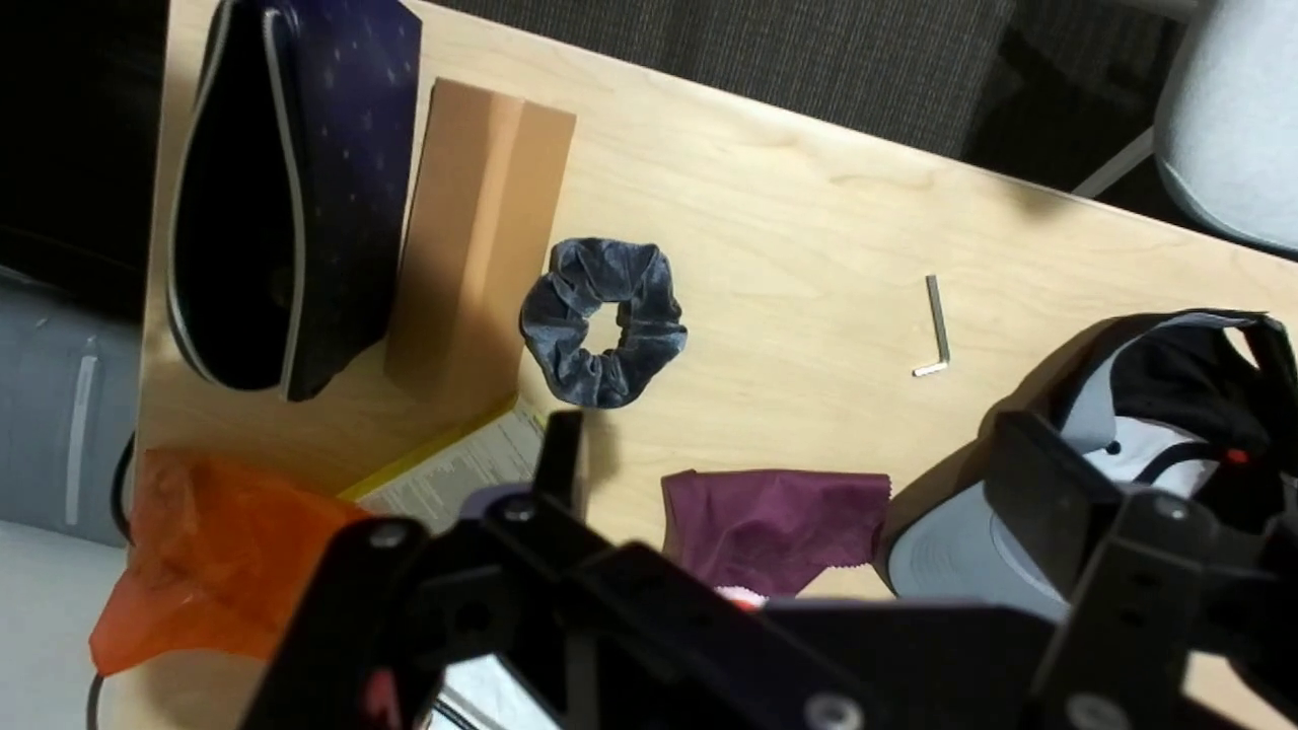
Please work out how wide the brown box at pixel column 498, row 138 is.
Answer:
0.07 metres
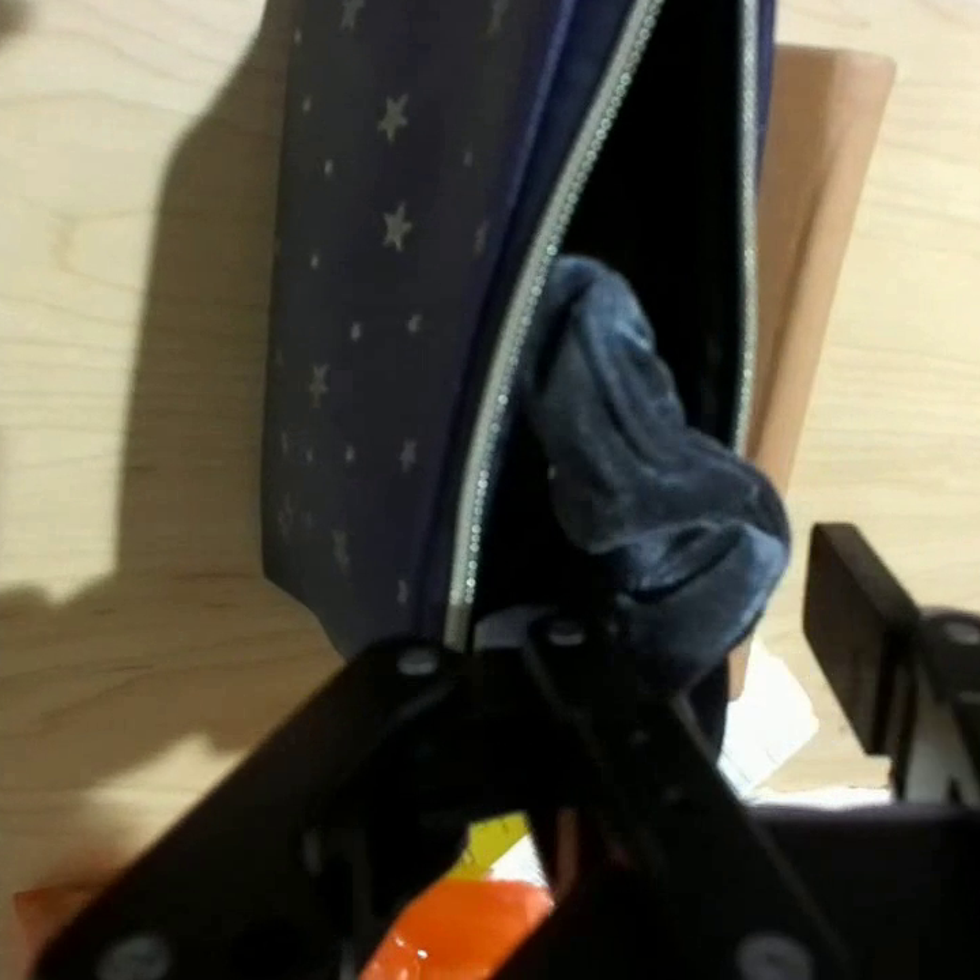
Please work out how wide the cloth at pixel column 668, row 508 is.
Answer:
0.02 metres
